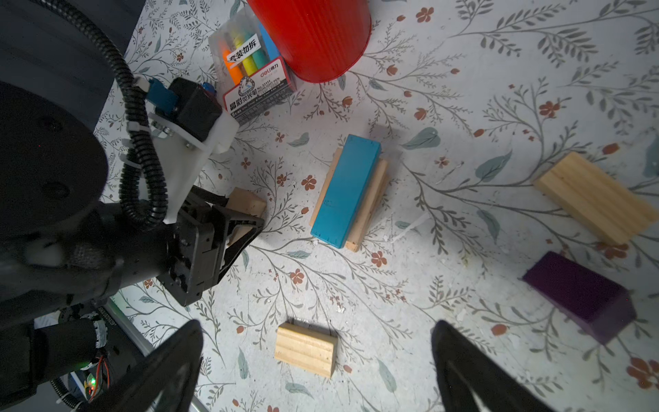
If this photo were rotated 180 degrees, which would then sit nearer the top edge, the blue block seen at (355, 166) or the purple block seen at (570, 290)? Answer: The purple block.
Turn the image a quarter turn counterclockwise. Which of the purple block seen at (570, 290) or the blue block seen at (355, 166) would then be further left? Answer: The blue block.
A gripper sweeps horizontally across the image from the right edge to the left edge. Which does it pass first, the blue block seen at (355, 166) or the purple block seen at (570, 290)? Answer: The purple block.
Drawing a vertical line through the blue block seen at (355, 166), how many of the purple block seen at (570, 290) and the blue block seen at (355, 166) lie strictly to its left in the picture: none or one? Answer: None.
